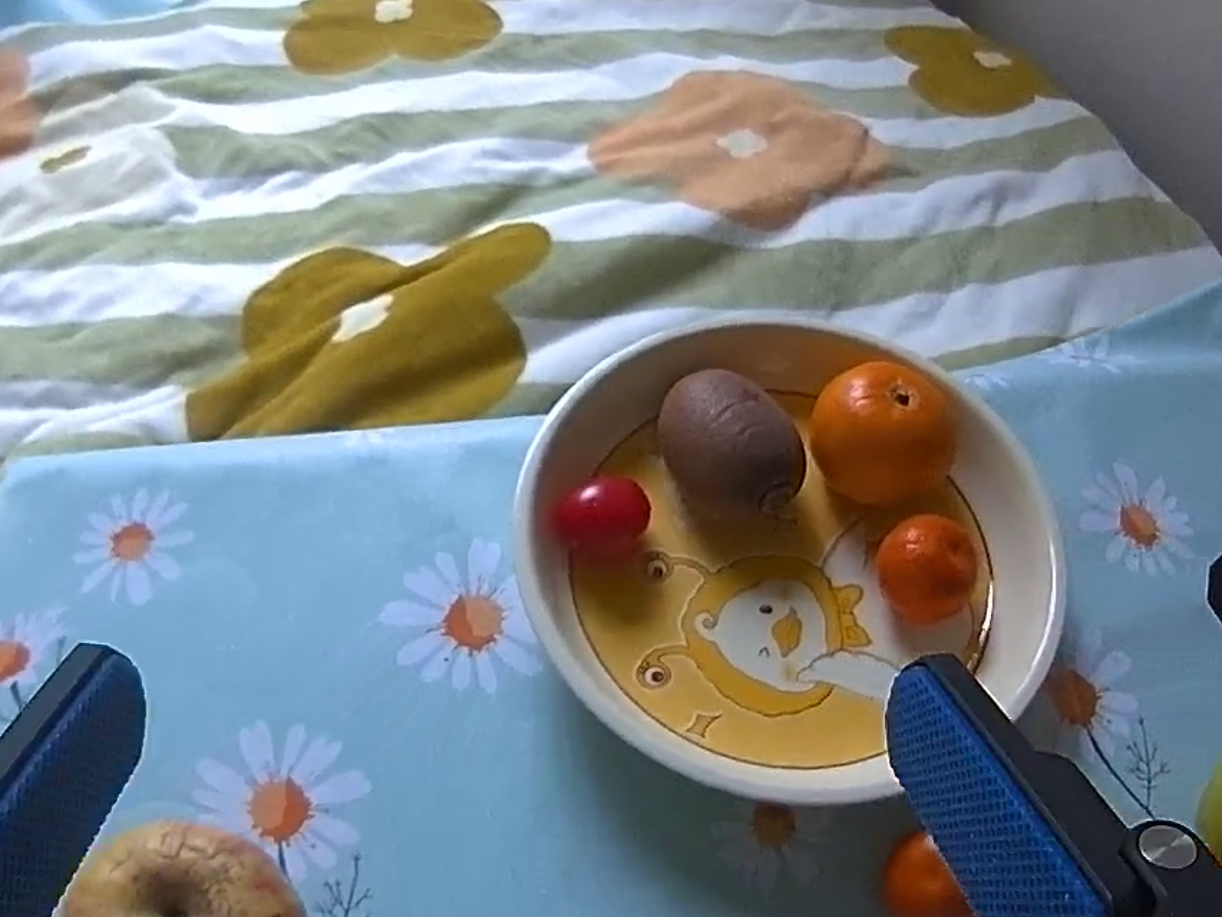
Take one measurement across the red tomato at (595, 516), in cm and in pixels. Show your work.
True size ≈ 3.4 cm
Opposite edges: (551, 516), (650, 516)
Size in the image = 650 - 551 = 99 px
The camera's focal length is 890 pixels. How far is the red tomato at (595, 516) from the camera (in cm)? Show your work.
Depth = focal length × true size / size in the image = 890 × 3.4 / 99 = 30.6 cm
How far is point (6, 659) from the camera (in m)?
0.29
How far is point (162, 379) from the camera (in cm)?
65.8
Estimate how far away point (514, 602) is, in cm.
31.1
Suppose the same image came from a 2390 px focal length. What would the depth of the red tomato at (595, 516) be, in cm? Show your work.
Depth = focal length × true size / size in the image = 2390 × 3.4 / 99 = 82.1 cm
